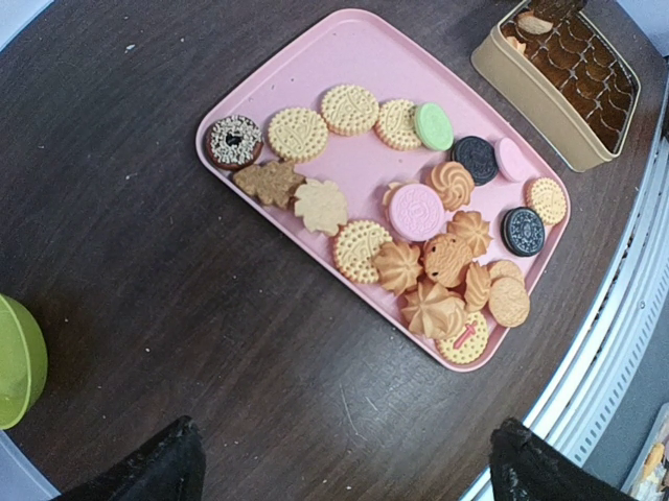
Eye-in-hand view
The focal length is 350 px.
quick one: does the black cookie seen at (473,150) move right or left to get to the tan ridged cookie seen at (349,109)? Left.
Pretend the robot grabs the black cookie seen at (473,150) and brings it to the pink tray seen at (351,47). Does the gripper carry it left or right in the frame? Left.
Image question: is the black cookie seen at (473,150) up or down from the pink tray seen at (351,47)? Down.
Would the fingertips move past the tan ridged cookie seen at (349,109) with the gripper advancing 30 centimetres? Answer yes or no. Yes.
